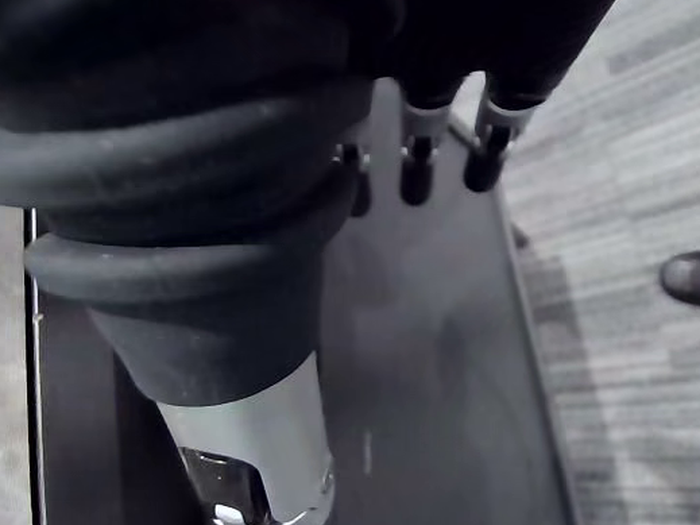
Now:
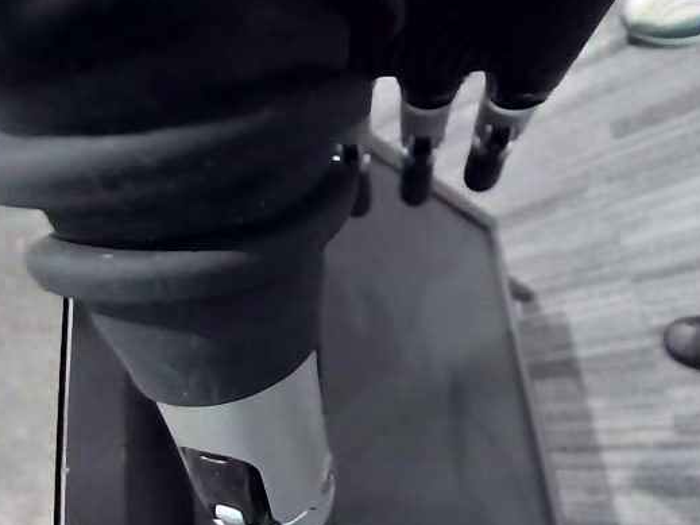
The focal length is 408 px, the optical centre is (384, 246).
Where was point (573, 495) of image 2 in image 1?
[570, 433]
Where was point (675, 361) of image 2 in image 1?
[671, 297]
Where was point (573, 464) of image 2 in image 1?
[569, 404]
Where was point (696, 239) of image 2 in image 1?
[694, 174]
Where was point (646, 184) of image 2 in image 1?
[643, 120]
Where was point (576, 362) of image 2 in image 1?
[572, 304]
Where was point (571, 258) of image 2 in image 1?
[566, 201]
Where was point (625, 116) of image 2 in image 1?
[621, 50]
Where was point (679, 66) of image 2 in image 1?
out of view
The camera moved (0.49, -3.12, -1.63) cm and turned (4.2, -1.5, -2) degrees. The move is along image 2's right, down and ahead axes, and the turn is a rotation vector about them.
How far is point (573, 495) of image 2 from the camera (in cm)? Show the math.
Match in image 1: (570, 433)
Lens distortion: small
Without the rotation = (570, 433) rotated by (-4.2, 1.5, 2) degrees = (583, 480)
Parallax in y = 480 - 495 = -15 px
Pixels from centre = 480 - 246 = 234 px
Depth = (focal length * move down - pixels from centre * move ahead) / parallax = (408 * (-3.12) - 234 * (-1.63)) / (-15) = (-1272.96 - (-381.42)) / (-15) = -891.54 / (-15) = 59.4 cm
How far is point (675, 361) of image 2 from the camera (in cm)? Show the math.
Match in image 1: (671, 297)
Lens distortion: small
Without the rotation = (671, 297) rotated by (-4.2, 1.5, 2) degrees = (689, 340)
Parallax in y = 340 - 361 = -21 px
Pixels from centre = 340 - 246 = 94 px
Depth = (focal length * move down - pixels from centre * move ahead) / parallax = (408 * (-3.12) - 94 * (-1.63)) / (-21) = (-1272.96 - (-153.22)) / (-21) = -1119.74 / (-21) = 53.3 cm
